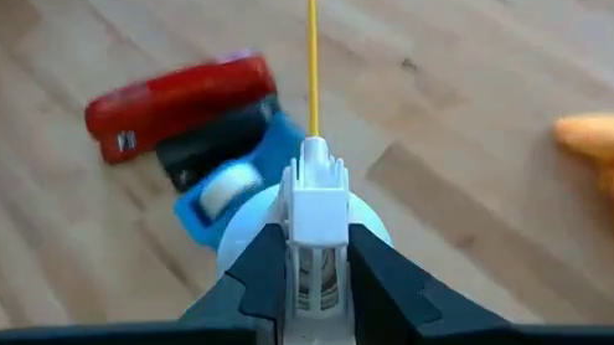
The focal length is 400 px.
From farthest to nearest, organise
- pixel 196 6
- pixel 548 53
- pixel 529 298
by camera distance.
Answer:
pixel 196 6 > pixel 548 53 > pixel 529 298

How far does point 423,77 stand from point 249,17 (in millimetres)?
196

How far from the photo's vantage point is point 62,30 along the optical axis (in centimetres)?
45.8

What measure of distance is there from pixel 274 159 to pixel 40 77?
0.318 metres

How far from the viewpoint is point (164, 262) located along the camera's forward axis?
34.9 centimetres

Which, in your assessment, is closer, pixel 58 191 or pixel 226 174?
pixel 226 174

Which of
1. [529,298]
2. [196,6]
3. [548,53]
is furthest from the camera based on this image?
[196,6]

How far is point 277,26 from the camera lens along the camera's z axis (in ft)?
1.392

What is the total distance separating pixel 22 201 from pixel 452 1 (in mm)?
481

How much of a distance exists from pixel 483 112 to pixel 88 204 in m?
0.381

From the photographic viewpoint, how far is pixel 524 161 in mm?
345

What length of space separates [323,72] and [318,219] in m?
0.323

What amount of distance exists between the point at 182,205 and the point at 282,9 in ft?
0.810

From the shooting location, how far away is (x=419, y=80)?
383mm

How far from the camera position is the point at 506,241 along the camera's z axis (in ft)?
1.065

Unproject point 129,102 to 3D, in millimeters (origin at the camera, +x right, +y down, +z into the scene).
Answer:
(-155, -61, 338)

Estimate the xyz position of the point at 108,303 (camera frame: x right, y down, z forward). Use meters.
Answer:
(-0.177, 0.116, 0.342)

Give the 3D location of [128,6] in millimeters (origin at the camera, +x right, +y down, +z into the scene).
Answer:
(-211, -196, 458)

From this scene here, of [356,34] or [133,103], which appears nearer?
[133,103]

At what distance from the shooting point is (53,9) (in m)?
0.472

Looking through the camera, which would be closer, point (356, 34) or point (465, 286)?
point (465, 286)

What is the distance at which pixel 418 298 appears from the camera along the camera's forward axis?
66 millimetres

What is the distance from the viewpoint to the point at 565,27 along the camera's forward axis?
0.384m
